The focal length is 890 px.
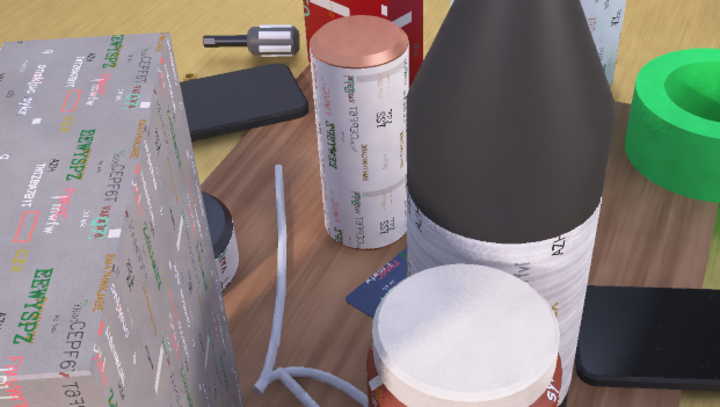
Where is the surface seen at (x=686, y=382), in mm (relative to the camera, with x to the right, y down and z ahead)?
(165, 90, 447)

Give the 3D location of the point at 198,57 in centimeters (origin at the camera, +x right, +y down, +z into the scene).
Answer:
(-13.2, -12.0, 73.9)

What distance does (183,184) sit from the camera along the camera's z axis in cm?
33.4

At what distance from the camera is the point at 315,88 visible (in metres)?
0.487

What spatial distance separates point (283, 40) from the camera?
71.9cm

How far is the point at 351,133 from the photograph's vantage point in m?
0.487

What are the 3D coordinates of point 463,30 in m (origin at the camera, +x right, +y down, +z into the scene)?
(0.034, -0.057, 0.296)

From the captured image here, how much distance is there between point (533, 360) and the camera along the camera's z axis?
0.926 ft

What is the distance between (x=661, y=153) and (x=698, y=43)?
0.659 ft

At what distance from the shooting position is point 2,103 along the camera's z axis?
11.55 inches

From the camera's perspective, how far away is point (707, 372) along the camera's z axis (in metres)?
0.450

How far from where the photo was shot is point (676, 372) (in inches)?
17.74

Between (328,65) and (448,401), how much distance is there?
237 mm

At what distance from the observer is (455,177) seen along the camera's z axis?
31.1 cm
